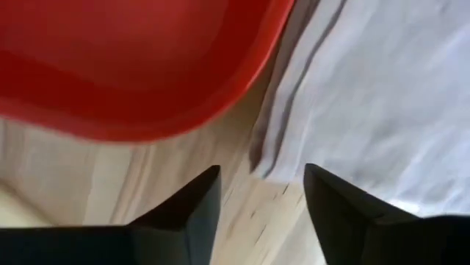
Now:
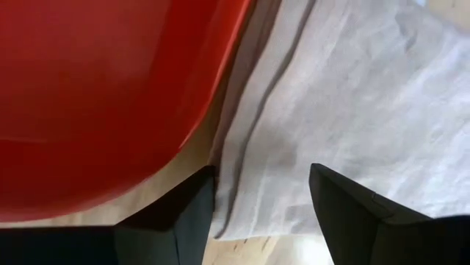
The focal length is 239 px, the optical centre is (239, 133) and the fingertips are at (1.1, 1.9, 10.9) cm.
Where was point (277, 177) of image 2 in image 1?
[318, 129]
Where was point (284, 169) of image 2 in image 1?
[324, 122]
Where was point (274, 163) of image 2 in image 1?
[315, 115]
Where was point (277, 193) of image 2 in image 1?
[317, 144]
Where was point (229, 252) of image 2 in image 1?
[269, 201]
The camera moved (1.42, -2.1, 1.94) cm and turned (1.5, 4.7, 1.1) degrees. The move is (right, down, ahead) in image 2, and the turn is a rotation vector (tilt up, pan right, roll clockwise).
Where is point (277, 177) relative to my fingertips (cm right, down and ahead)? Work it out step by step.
Same point in image 1: (318, 129)
Lens distortion: small
Without the rotation = (318, 129) rotated by (-1.5, -4.7, -1.1) degrees = (297, 134)
Parallax in y = 134 - 177 = -43 px
Pixels from centre = 134 - 133 = 1 px
Depth = (focal length * move down - pixels from centre * move ahead) / parallax = (239 * (-2.1) - 1 * 1.94) / (-43) = (-501.9 - 1.94) / (-43) = -503.84 / (-43) = 11.7 cm
Right of the camera = (x - centre x) * depth / focal length = (277 - 239) * 11.7 / 239 = 1.9 cm
Down from the camera = (y - centre y) * depth / focal length = (177 - 133) * 11.7 / 239 = 2.2 cm
From the fingertips = (right, down, depth) - fingertips = (1.9, 2.2, 11.7) - (1.1, 1.9, 10.9) = (0.8, 0.3, 0.8) cm
Would closing now pinch that exact spot? maybe
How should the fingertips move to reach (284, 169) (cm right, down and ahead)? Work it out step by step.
Same point in image 1: (324, 122)
Lens distortion: small
Without the rotation = (324, 122) rotated by (-1.5, -4.7, -1.1) degrees = (302, 127)
Parallax in y = 127 - 169 = -42 px
Pixels from centre = 127 - 133 = -6 px
Depth = (focal length * move down - pixels from centre * move ahead) / parallax = (239 * (-2.1) - (-6) * 1.94) / (-42) = (-501.9 - (-11.64)) / (-42) = -490.26 / (-42) = 11.7 cm
Right of the camera = (x - centre x) * depth / focal length = (284 - 239) * 11.7 / 239 = 2.2 cm
Down from the camera = (y - centre y) * depth / focal length = (169 - 133) * 11.7 / 239 = 1.8 cm
From the fingertips = (right, down, depth) - fingertips = (2.2, 1.8, 11.7) - (1.1, 1.9, 10.9) = (1.1, -0.1, 0.8) cm
Would closing now pinch that exact spot? maybe
